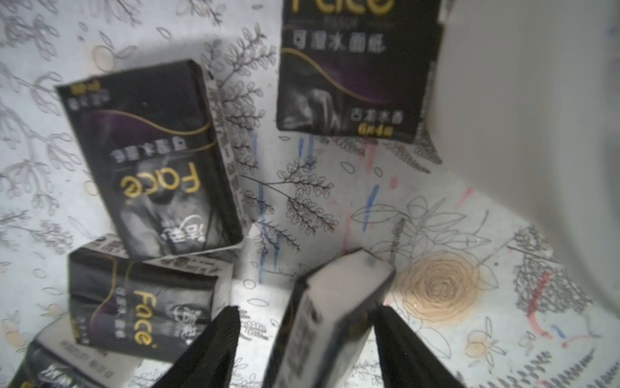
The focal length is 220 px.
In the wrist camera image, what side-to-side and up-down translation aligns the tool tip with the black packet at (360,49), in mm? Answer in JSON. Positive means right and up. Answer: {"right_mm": 14, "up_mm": 94}
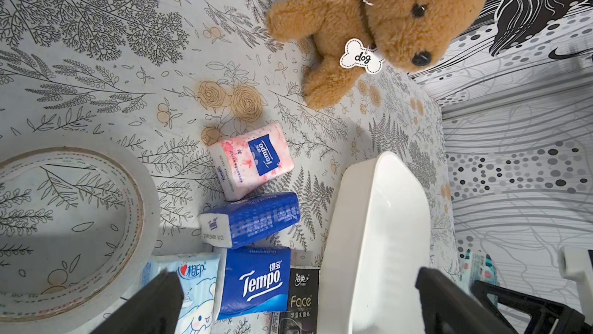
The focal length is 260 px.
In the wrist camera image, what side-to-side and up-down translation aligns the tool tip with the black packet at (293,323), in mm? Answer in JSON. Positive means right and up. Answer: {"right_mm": 0, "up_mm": -172}
